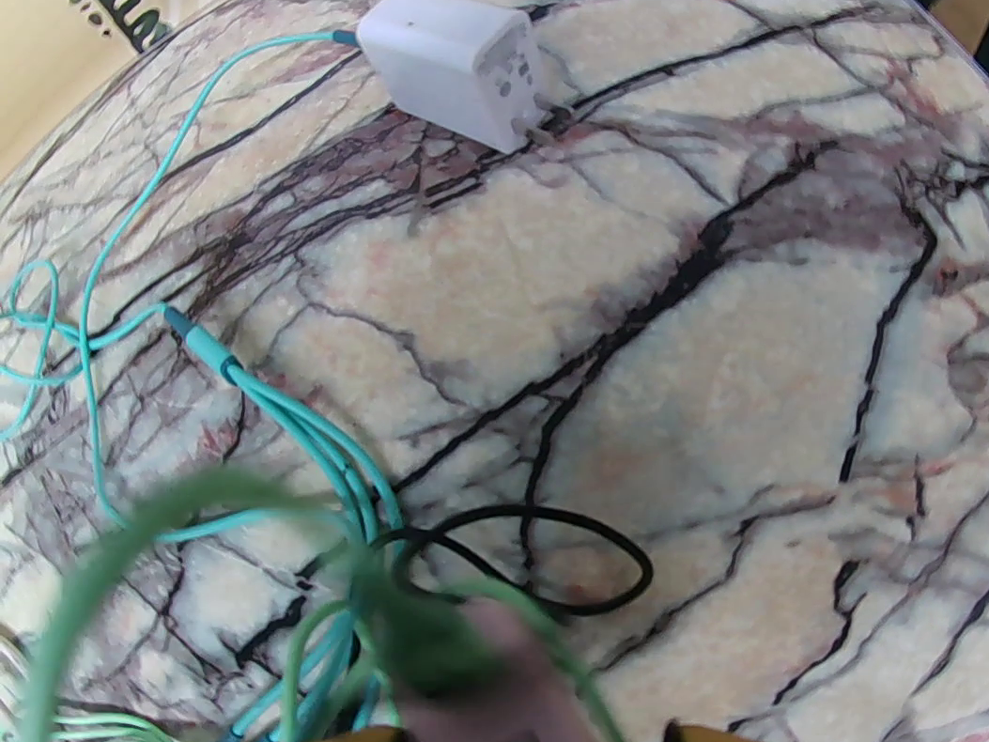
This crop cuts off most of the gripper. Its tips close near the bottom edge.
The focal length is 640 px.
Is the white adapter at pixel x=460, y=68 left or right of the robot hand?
My answer: left.
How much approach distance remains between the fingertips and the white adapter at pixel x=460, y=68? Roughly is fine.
The white adapter at pixel x=460, y=68 is 13 centimeters ahead.
